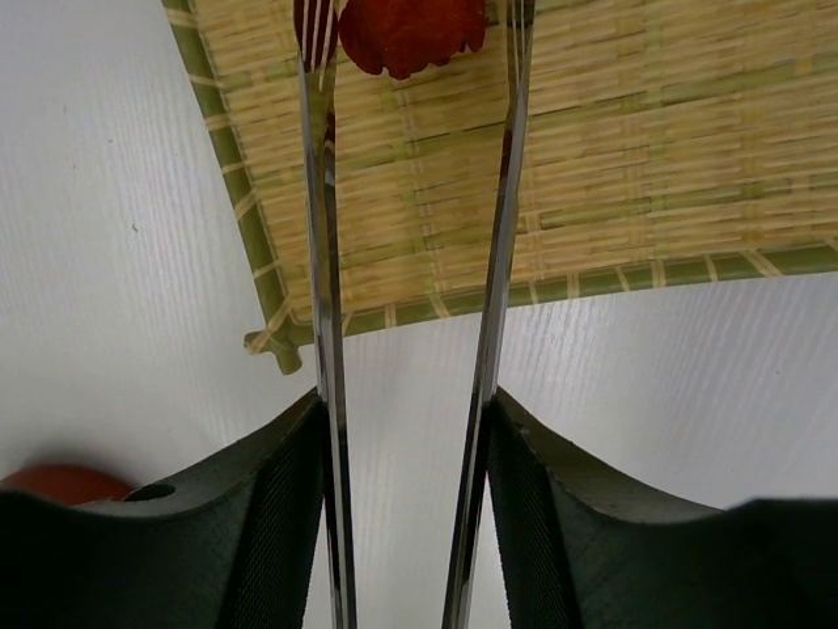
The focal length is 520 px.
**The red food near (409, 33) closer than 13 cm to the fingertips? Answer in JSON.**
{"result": true}

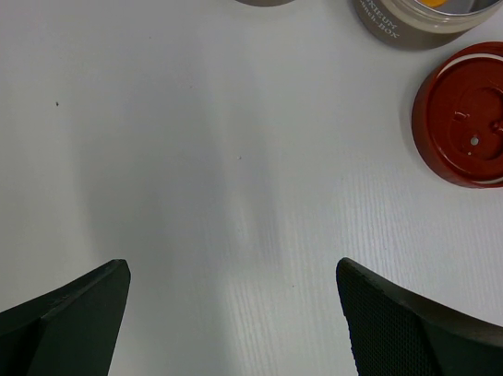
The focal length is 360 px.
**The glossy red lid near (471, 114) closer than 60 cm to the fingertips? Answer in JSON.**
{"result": true}

